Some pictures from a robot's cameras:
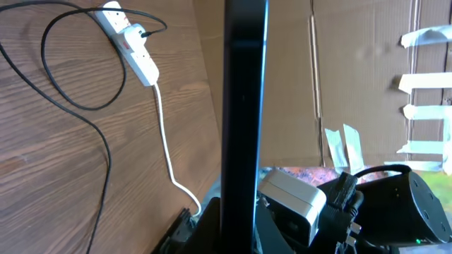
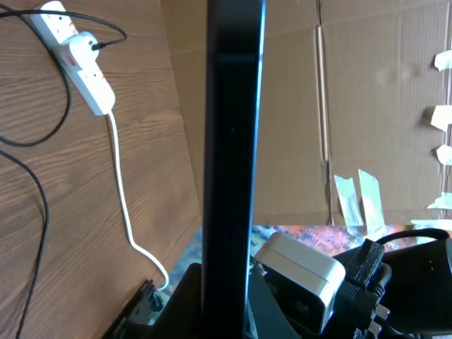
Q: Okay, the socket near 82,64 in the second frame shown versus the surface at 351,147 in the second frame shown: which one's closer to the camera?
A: The socket near 82,64 in the second frame shown.
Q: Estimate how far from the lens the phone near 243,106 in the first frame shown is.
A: 5.6 cm.
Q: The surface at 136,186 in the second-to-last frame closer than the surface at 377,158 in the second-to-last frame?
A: Yes.
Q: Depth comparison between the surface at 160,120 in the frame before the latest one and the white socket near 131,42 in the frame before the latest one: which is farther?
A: The surface at 160,120 in the frame before the latest one.
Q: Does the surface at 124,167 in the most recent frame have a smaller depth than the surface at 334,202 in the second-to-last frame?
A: No.
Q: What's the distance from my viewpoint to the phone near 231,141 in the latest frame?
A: 5.6 cm.
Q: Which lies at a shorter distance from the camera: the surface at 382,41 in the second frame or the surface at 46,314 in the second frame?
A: The surface at 46,314 in the second frame.
